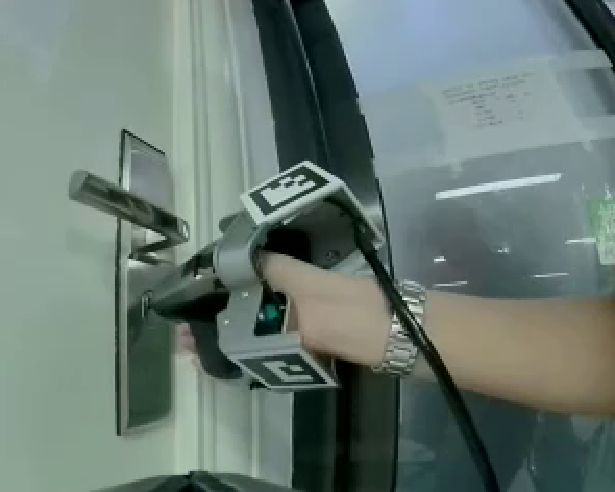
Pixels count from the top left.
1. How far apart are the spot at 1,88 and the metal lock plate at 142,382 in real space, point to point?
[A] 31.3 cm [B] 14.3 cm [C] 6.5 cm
[A]
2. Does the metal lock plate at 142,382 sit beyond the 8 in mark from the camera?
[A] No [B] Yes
[B]
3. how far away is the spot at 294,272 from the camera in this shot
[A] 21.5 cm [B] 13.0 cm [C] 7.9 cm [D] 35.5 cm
[A]
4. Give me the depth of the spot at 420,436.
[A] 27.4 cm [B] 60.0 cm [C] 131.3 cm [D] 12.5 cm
[B]
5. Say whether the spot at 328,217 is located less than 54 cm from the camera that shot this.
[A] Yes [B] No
[A]
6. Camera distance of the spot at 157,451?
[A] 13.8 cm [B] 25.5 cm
[B]
